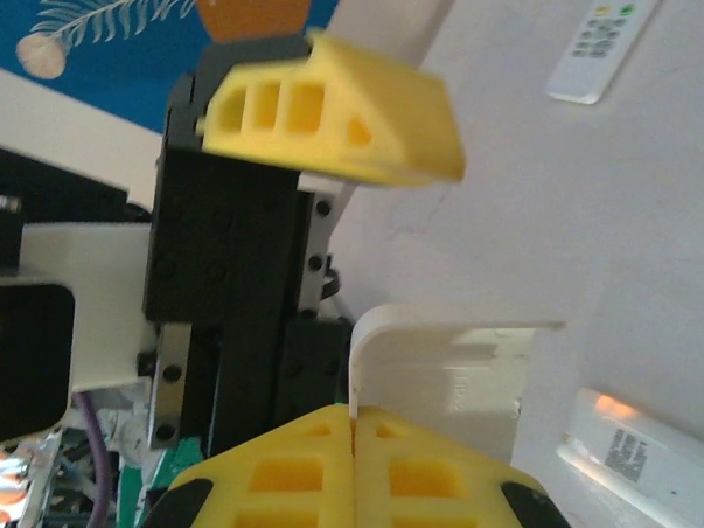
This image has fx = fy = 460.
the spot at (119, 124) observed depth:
610 millimetres
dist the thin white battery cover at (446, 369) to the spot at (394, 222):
515 millimetres
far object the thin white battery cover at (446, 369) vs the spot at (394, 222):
The spot at (394, 222)
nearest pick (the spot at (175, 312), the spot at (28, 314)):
The spot at (28, 314)
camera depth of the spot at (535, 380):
372 millimetres
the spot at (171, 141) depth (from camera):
123 millimetres
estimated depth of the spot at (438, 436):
76 millimetres
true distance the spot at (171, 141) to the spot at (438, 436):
100 millimetres
